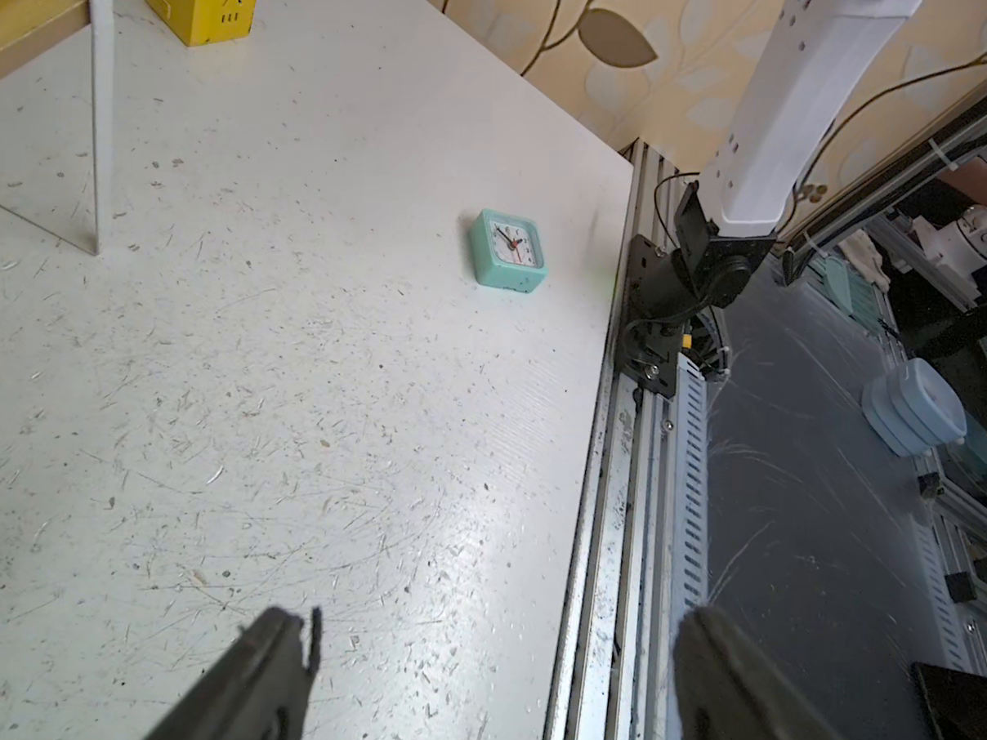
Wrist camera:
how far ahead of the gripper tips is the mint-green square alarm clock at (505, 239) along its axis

15.7 inches.

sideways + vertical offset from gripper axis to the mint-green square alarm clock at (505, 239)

Right 0.4 inches and down 2.6 inches.

